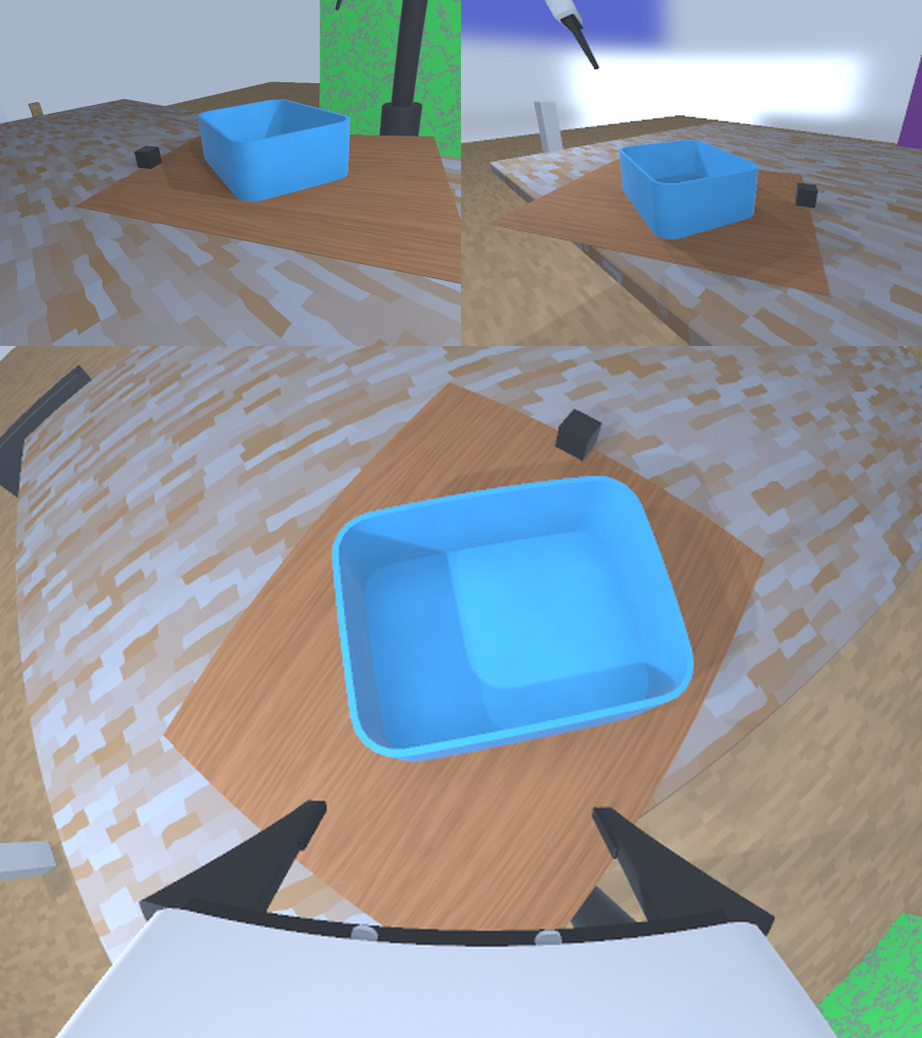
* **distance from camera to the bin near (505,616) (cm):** 40.9
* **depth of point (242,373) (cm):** 49.9
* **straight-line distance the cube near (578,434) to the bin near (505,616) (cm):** 20.9
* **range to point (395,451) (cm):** 45.2
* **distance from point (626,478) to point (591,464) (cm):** 4.1
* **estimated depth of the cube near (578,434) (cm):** 41.0
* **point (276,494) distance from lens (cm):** 45.1
